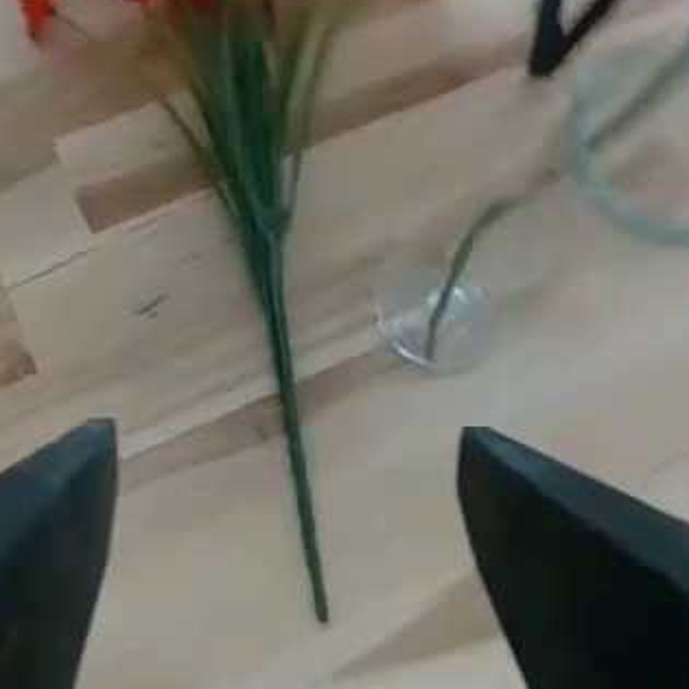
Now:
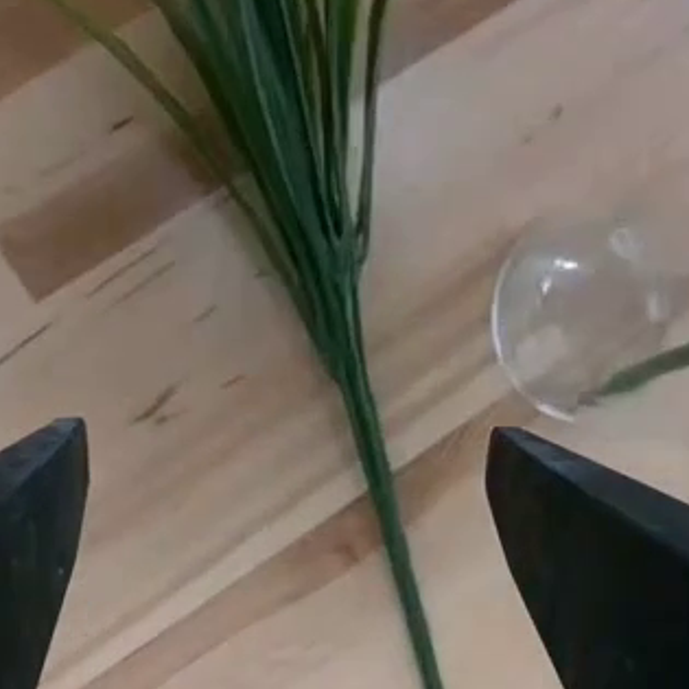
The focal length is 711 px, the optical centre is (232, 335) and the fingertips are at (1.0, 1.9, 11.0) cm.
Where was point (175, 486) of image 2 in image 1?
[154, 359]
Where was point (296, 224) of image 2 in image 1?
[247, 206]
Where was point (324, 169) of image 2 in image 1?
[268, 184]
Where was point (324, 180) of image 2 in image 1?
[265, 183]
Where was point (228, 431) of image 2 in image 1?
[193, 331]
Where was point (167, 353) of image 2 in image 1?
[162, 275]
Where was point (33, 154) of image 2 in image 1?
[108, 154]
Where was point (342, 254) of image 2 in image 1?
[275, 236]
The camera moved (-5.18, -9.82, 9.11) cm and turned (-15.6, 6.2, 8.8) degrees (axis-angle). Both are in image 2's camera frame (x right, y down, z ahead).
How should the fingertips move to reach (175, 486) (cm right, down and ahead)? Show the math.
Same point in image 1: (154, 359)
Lens distortion: small
Without the rotation = (154, 359) rotated by (15.6, -6.2, -8.8) degrees = (61, 180)
Parallax in y = 180 - 486 = -306 px
Pixels from centre = 180 - 335 = -155 px
Depth = (focal length × move down - pixels from centre × move ahead) / parallax = (711 × (-9.82) - (-155) × 9.11) / (-306) = (-6982.02 - (-1412.05)) / (-306) = -5569.97 / (-306) = 18.2 cm
Right of the camera = (x - centre x) × depth / focal length = (175 - 232) × 18.2 / 711 = -1.5 cm
Down from the camera = (y - centre y) × depth / focal length = (486 - 335) × 18.2 / 711 = 3.9 cm
From the fingertips = (right, down, depth) - fingertips = (-1.5, 3.9, 18.2) - (1.0, 1.9, 11.0) = (-2.5, 2.0, 7.2) cm
Between the fingers? no
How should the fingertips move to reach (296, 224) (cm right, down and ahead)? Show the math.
Same point in image 1: (247, 206)
Lens distortion: small
Without the rotation = (247, 206) rotated by (15.6, -6.2, -8.8) degrees = (130, -5)
Parallax in y = -5 - 224 = -229 px
Pixels from centre = -5 - 335 = -340 px
Depth = (focal length × move down - pixels from centre × move ahead) / parallax = (711 × (-9.82) - (-340) × 9.11) / (-229) = (-6982.02 - (-3097.4)) / (-229) = -3884.62 / (-229) = 17.0 cm
Right of the camera = (x - centre x) × depth / focal length = (296 - 232) × 17.0 / 711 = 1.5 cm
Down from the camera = (y - centre y) × depth / focal length = (224 - 335) × 17.0 / 711 = -2.7 cm
From the fingertips = (right, down, depth) - fingertips = (1.5, -2.7, 17.0) - (1.0, 1.9, 11.0) = (0.5, -4.6, 6.0) cm
Between the fingers? no
